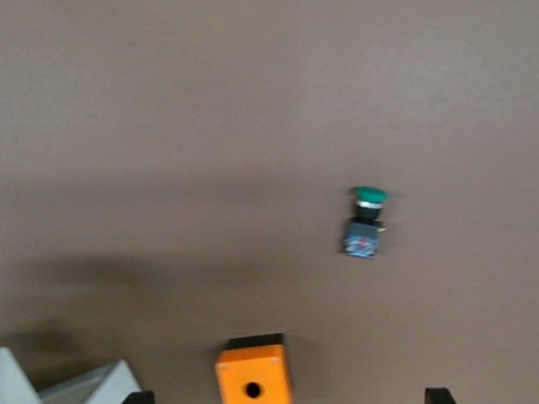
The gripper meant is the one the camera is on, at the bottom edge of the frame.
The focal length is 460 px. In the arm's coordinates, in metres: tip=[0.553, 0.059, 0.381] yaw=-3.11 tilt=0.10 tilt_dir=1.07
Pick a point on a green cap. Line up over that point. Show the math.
Green cap: pixel (367, 194)
Where the gripper would land: (325, 214)
Offset right in the picture ≈ 0.047 m
Offset up in the picture ≈ 0.028 m
Picture right, in the arm's axes = (cos(yaw), sin(yaw)) = (cos(-3.11), sin(-3.11)) = (-1.000, -0.032)
Picture up, in the arm's axes = (-sin(yaw), cos(yaw)) = (0.032, -1.000)
Move = offset right * picture right + offset up * picture up = 0.047 * (-1.000, -0.032) + 0.028 * (0.032, -1.000) = (-0.046, -0.030) m
Goal = tip + move = (0.553, 0.059) + (-0.046, -0.030) = (0.507, 0.029) m
Length of the move = sqrt((-0.046)^2 + (-0.030)^2) = 0.055 m
Lined up before moving (within 0.02 m)? 0.055 >= 0.02, so no
